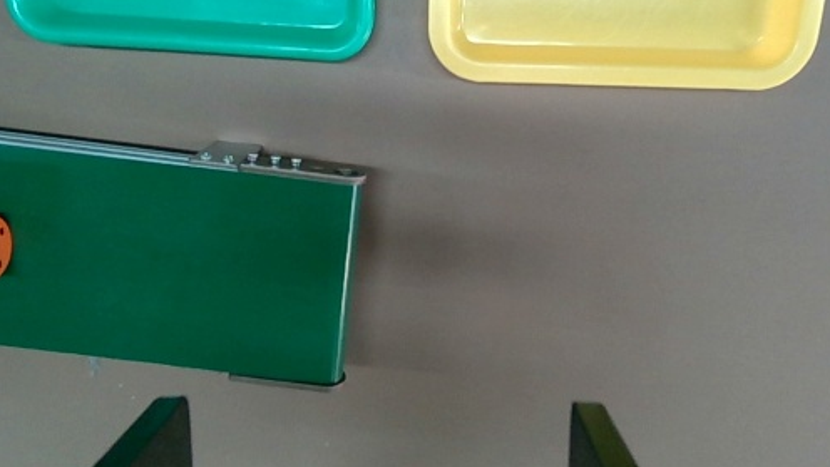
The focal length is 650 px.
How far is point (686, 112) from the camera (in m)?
0.475
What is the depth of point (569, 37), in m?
0.465
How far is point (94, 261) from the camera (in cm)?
44.0
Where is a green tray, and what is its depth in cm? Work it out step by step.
Pixel: (208, 258)
Endpoints: (104, 355), (127, 145)
Span in pixels = sqrt((127 - 104)^2 + (355 - 145)^2) = 211 px
Actual span: about 15.1 cm
Depth = focal length * actual span / span in pixels = 650 * 15.1 / 211 = 46.5 cm
